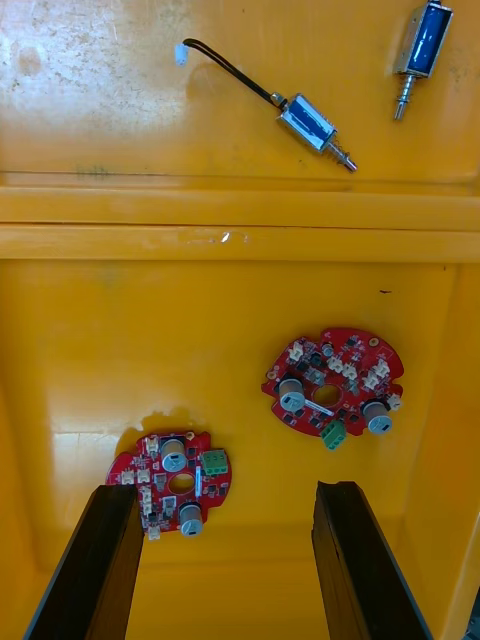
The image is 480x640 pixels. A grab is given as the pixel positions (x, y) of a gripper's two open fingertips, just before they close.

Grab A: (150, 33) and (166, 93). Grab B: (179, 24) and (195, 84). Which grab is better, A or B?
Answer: B

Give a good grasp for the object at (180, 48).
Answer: [[181, 96], [202, 13]]

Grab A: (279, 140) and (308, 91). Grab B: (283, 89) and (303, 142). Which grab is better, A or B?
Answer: A

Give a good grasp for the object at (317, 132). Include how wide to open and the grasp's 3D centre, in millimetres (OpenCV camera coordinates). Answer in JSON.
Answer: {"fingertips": [[293, 163], [335, 103]], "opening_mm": 38, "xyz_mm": [47, -98, 218]}

